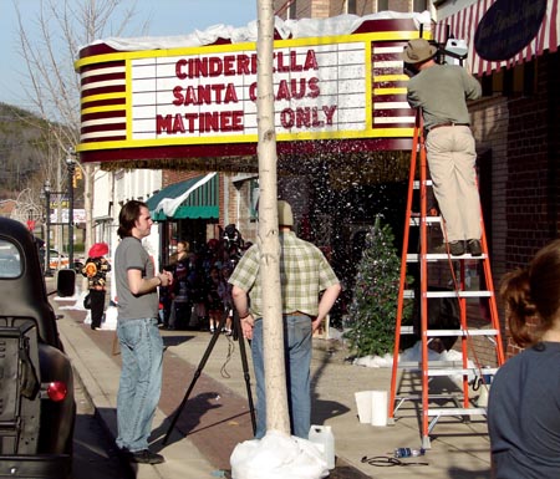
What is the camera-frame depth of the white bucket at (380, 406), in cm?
944.5
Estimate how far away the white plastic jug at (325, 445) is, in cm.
751.6
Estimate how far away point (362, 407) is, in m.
9.617
